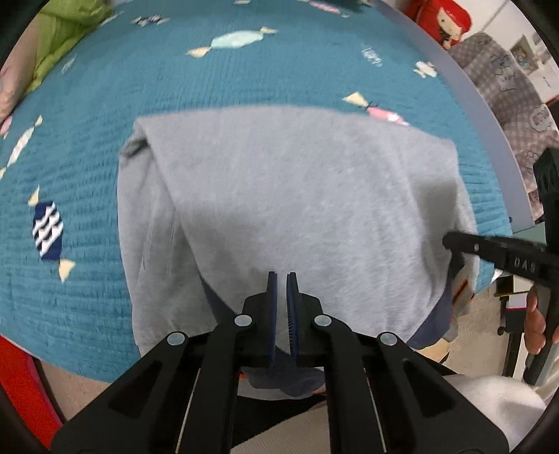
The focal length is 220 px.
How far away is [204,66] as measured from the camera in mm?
228

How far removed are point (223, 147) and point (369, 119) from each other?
0.614 ft

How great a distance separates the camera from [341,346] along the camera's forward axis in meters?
0.064

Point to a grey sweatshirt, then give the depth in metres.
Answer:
(297, 195), 0.180 metres

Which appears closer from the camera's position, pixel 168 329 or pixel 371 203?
pixel 168 329

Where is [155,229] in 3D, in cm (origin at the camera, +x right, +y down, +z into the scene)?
(-10.9, 0.2, 16.3)

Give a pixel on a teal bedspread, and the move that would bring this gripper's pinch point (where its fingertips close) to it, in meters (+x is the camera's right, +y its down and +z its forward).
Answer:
[209,87], offset (-0.091, -0.214, 0.088)

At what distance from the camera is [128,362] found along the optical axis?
138mm

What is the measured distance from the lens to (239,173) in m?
0.176

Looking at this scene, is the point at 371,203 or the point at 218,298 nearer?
the point at 218,298

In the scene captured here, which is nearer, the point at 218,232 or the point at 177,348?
the point at 177,348

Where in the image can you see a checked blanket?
(506, 101)

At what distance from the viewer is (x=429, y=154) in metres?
0.241

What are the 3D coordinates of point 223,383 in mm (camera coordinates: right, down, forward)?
(-17, 45, 48)

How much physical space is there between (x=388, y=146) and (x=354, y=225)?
12.1 centimetres

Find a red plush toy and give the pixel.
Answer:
(444, 21)

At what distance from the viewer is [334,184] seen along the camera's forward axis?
0.623 feet

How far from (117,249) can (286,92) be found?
266mm

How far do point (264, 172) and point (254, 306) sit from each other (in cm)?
11.9

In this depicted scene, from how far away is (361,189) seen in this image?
0.640 ft

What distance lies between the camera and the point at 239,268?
15.6cm
